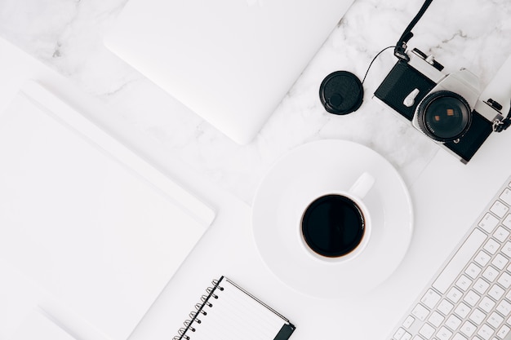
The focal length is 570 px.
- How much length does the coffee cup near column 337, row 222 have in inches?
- 4.8 inches.
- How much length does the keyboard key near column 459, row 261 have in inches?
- 3.4 inches.
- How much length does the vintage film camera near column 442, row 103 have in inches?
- 5.3 inches.
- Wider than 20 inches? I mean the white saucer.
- No.
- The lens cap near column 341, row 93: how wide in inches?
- 2.2 inches.
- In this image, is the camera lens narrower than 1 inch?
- No.
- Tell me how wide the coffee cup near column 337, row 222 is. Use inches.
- 3.4 inches.
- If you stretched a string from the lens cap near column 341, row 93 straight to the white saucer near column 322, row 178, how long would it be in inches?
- 4.4 inches.
